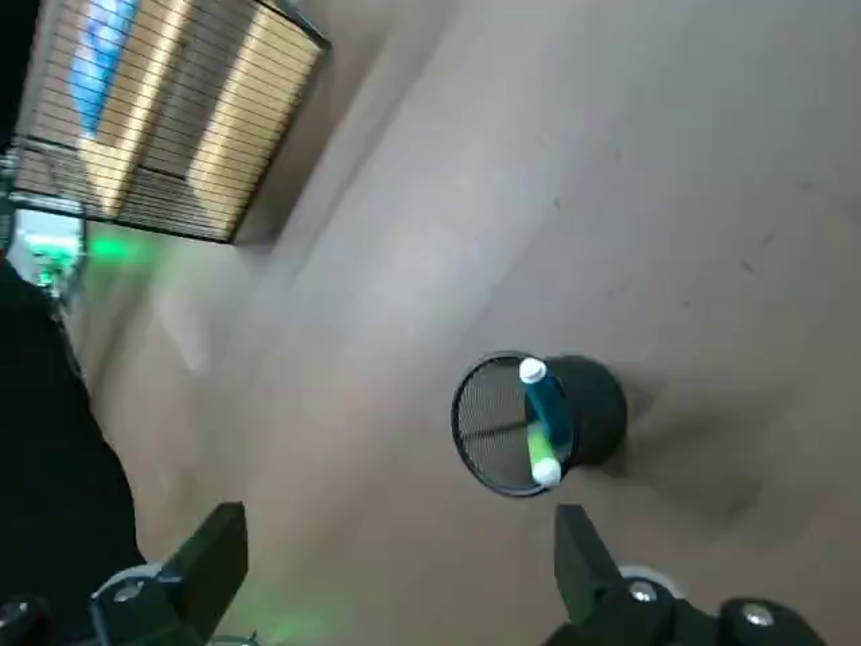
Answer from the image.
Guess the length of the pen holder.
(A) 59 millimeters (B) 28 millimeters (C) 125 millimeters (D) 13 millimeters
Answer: (C)
